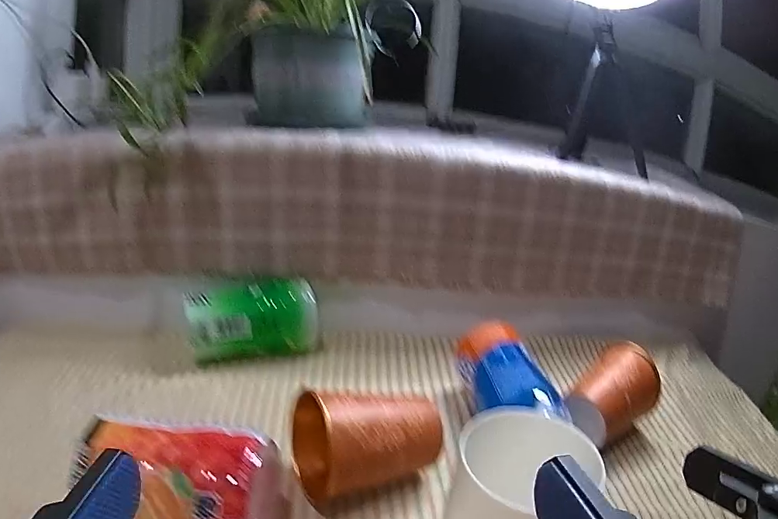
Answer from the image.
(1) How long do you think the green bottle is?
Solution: approx. 0.115 meters
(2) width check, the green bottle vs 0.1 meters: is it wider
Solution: nope
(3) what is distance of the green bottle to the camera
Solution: approx. 0.422 meters
